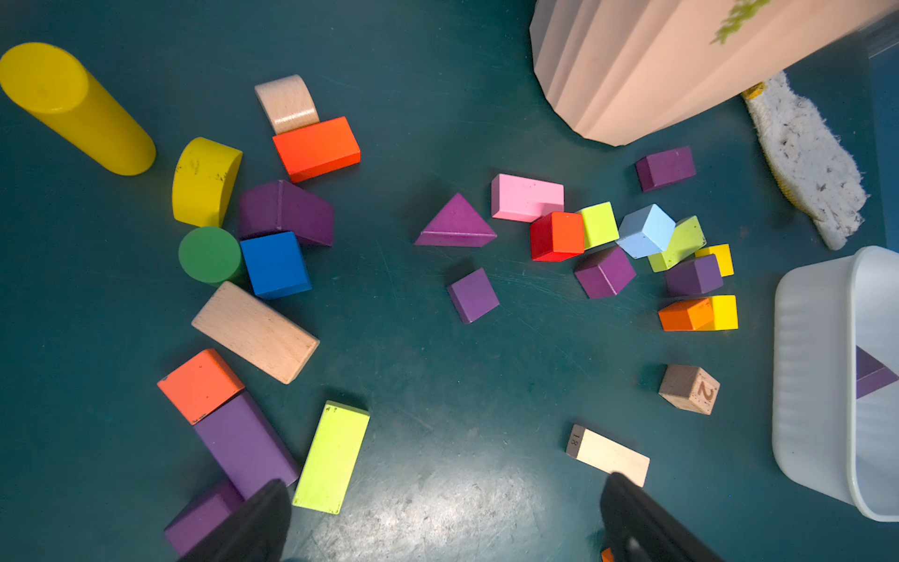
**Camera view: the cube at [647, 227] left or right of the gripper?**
Right, I think.

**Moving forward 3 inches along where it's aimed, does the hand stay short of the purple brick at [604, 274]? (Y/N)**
Y

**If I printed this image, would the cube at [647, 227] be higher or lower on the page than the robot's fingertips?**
In the image, the cube at [647, 227] appears higher than the robot's fingertips.

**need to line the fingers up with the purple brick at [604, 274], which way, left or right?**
Right, no doubt.

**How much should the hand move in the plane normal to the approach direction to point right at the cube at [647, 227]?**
The gripper should go 6.8 inches right and 0.9 inches up.

